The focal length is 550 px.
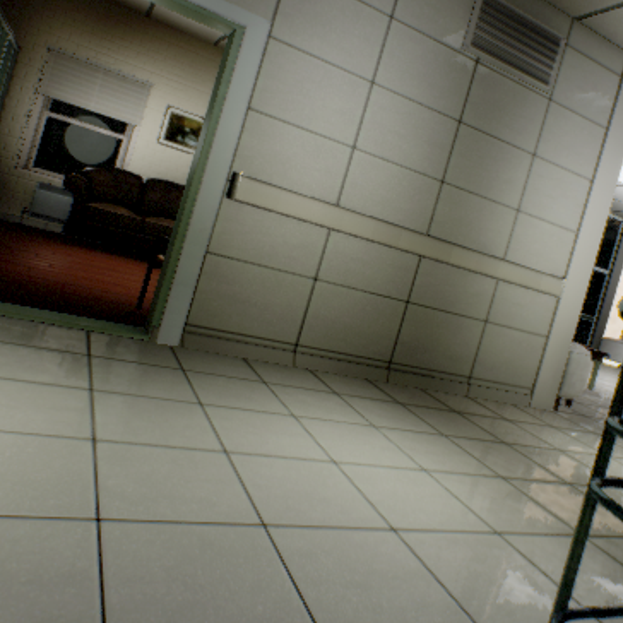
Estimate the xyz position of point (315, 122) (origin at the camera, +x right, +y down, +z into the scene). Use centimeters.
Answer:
(4, -132, 364)

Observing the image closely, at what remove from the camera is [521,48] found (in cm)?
411

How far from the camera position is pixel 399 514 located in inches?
86.2

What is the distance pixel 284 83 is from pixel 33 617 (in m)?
3.14

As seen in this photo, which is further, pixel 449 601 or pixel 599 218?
pixel 599 218

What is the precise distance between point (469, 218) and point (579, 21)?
1.94m

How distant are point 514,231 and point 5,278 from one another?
402 cm

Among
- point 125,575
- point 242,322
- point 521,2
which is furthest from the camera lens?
point 521,2

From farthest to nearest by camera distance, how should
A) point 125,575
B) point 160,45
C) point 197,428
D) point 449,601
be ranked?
point 160,45, point 197,428, point 449,601, point 125,575

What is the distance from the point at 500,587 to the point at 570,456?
2.17m

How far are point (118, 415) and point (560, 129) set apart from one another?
4.13 m

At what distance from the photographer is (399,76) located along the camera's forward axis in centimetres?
379

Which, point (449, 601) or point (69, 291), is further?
point (69, 291)

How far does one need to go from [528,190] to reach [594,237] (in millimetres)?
901

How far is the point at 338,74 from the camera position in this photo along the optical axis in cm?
362

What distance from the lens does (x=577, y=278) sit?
16.0 feet

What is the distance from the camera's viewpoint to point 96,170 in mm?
7323

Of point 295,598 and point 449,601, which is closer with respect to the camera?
point 295,598

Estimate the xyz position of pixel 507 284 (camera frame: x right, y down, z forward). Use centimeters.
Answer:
(168, -25, 462)

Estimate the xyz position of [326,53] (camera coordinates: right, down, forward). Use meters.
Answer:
(0.10, -1.78, 3.55)

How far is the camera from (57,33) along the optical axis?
7101mm

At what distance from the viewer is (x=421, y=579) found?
1.80m

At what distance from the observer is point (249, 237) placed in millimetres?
3662
